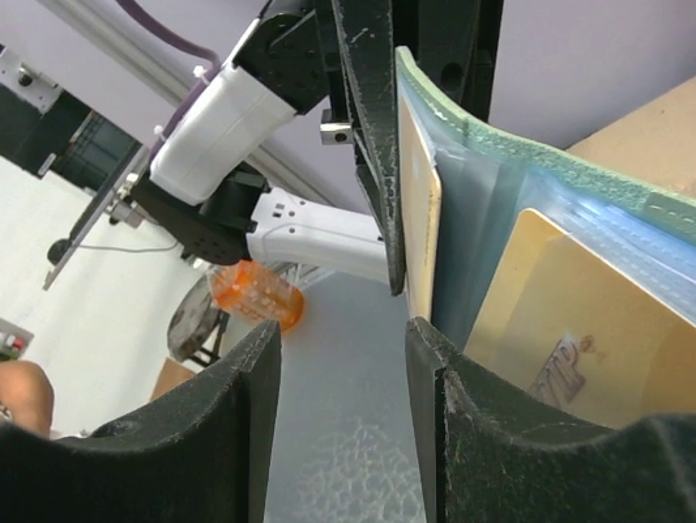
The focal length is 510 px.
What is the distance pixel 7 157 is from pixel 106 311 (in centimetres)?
184.9

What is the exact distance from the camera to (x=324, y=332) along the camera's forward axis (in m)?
0.86

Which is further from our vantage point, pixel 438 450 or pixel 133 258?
pixel 133 258

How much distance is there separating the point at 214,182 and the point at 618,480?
430mm

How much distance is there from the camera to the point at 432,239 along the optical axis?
0.441ft

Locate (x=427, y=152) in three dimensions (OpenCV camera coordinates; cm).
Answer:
(2.0, -2.7, 12.9)

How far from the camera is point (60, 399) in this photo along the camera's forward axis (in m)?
2.46

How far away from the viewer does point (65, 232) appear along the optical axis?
274.9cm

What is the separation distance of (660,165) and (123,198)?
1.07 metres

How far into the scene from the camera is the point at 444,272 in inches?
5.69

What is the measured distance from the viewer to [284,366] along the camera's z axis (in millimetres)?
897

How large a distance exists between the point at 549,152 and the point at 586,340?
4.1 centimetres

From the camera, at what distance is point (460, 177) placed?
127 mm

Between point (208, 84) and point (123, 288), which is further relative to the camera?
point (123, 288)

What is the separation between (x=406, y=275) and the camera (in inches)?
7.78

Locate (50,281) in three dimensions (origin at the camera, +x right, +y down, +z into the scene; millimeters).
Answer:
(-706, 48, 1201)

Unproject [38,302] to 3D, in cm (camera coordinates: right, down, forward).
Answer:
(-155.4, 20.6, 253.9)

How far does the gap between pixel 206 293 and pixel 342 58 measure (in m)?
1.70

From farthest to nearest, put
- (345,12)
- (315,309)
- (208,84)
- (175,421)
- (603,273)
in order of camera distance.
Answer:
(315,309)
(208,84)
(345,12)
(603,273)
(175,421)

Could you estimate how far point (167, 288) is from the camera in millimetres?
2991

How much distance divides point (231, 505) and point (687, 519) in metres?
0.07

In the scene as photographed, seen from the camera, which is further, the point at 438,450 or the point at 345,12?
the point at 345,12

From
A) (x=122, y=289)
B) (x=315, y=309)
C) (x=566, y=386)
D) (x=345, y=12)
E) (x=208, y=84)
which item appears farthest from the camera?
(x=122, y=289)
